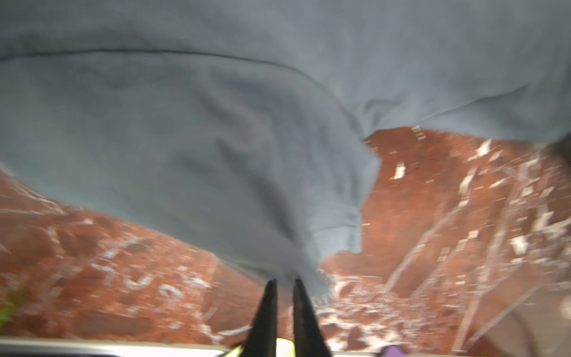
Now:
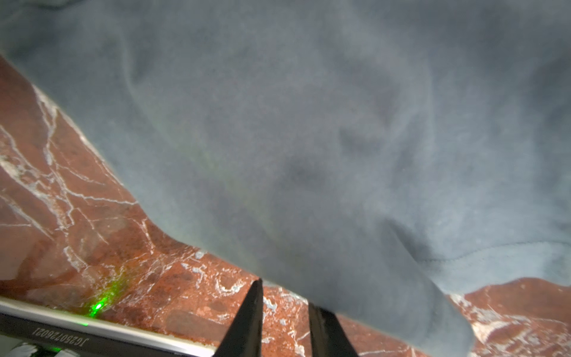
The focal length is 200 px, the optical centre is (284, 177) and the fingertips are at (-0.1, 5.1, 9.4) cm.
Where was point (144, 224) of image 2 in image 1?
[53, 231]
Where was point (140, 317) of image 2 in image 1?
[43, 325]
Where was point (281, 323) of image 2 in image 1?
[187, 307]
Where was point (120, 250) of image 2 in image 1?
[23, 258]
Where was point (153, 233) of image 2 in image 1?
[62, 239]
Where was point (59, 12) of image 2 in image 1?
out of view
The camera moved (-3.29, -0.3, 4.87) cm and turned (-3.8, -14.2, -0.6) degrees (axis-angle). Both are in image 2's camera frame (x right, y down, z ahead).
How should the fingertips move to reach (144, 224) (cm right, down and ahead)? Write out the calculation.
In image 1: (53, 231)
Lens distortion: small
Without the rotation = (53, 231) rotated by (3.8, 14.2, 0.6) degrees = (146, 206)
Parallax in y = 206 - 224 = -18 px
Pixels from centre = 206 - 177 = 29 px
Depth = (focal length * move down - pixels from centre * move ahead) / parallax = (200 * (-0.3) - 29 * 4.87) / (-18) = (-60 - 141.23) / (-18) = -201.23 / (-18) = 11.2 cm
Right of the camera: about -7.8 cm
Down from the camera: about 2.4 cm
From the fingertips = (right, down, depth) - fingertips = (-7.8, 2.4, 11.2) - (-0.1, 5.1, 9.4) = (-7.7, -2.7, 1.8) cm
Between the fingers? no
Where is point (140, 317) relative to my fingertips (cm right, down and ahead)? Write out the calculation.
In image 1: (43, 325)
Lens distortion: small
Without the rotation = (43, 325) rotated by (3.8, 14.2, 0.6) degrees = (143, 276)
Parallax in y = 276 - 317 = -41 px
Pixels from centre = 276 - 177 = 99 px
Depth = (focal length * move down - pixels from centre * move ahead) / parallax = (200 * (-0.3) - 99 * 4.87) / (-41) = (-60 - 482.13) / (-41) = -542.13 / (-41) = 13.2 cm
Right of the camera: about -9.5 cm
Down from the camera: about 8.7 cm
From the fingertips = (right, down, depth) - fingertips = (-9.5, 8.7, 13.2) - (-0.1, 5.1, 9.4) = (-9.4, 3.6, 3.8) cm
Between the fingers? no
